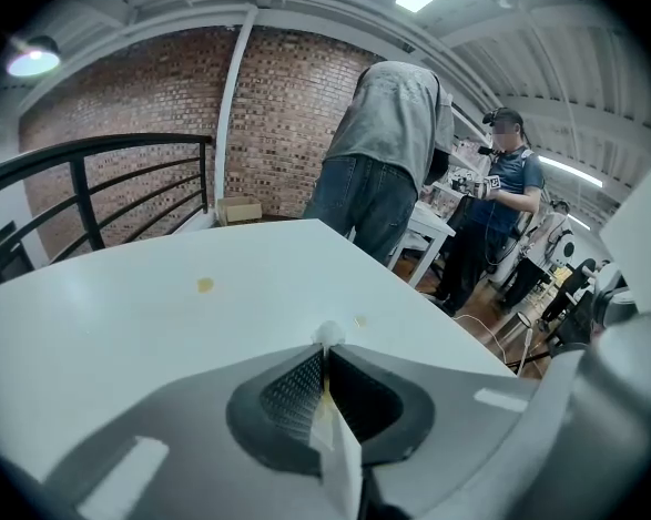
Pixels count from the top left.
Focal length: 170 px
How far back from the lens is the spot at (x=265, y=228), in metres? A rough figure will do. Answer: 0.27 metres
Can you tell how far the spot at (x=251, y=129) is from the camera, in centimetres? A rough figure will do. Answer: 152 centimetres
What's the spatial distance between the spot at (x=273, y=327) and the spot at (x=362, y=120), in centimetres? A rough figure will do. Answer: 61 centimetres
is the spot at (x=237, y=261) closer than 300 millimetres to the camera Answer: Yes
